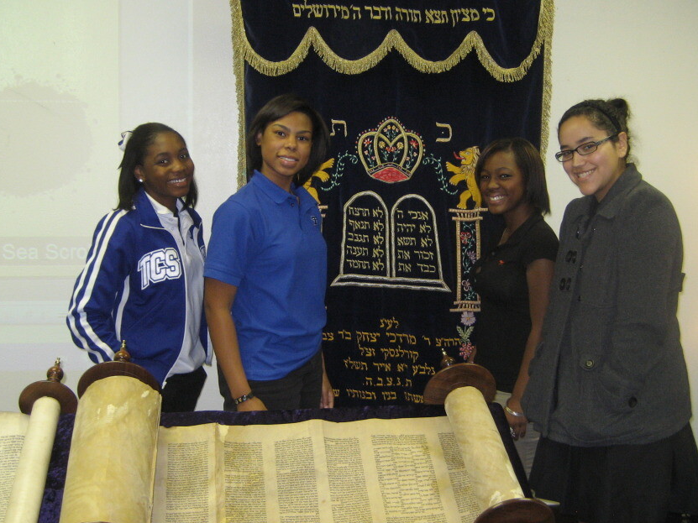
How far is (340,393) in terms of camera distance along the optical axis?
2.73 meters

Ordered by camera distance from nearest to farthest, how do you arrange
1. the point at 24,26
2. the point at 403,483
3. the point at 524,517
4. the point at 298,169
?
the point at 524,517, the point at 403,483, the point at 298,169, the point at 24,26

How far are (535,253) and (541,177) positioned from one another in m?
0.37

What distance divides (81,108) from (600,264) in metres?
2.26

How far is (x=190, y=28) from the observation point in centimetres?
272

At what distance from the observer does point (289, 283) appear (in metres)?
1.76

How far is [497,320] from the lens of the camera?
6.53ft

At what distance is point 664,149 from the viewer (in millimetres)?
3057

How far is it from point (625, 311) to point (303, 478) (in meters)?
0.82

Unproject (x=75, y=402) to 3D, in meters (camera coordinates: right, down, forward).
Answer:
(-0.54, 0.28, 1.19)

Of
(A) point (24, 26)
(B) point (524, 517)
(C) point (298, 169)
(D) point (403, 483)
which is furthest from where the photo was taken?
(A) point (24, 26)

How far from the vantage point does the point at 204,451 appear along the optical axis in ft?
3.80

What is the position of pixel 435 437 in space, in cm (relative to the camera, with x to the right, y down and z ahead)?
(18, 36, 123)

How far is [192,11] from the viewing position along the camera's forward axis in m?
2.72

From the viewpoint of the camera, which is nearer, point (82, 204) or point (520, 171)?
point (520, 171)

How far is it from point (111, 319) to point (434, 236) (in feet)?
4.83

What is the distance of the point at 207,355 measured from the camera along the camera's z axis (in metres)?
2.10

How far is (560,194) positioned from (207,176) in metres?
1.71

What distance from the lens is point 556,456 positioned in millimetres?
1526

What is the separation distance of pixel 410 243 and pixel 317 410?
153 centimetres

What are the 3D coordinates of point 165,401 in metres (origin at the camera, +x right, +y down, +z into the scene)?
(-0.58, 0.44, 1.89)
